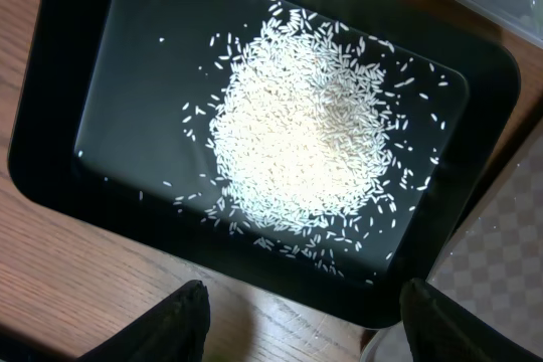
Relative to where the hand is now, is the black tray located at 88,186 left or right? Should be left.
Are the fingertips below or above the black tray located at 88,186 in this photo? In the photo, the fingertips are below the black tray located at 88,186.
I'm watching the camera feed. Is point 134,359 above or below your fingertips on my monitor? Point 134,359 appears below the fingertips in the image.
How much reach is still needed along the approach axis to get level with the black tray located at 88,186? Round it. 0.14 m in the pointing direction.
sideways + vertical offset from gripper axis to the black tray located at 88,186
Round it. Shift 0.16 m left and 0.04 m down.
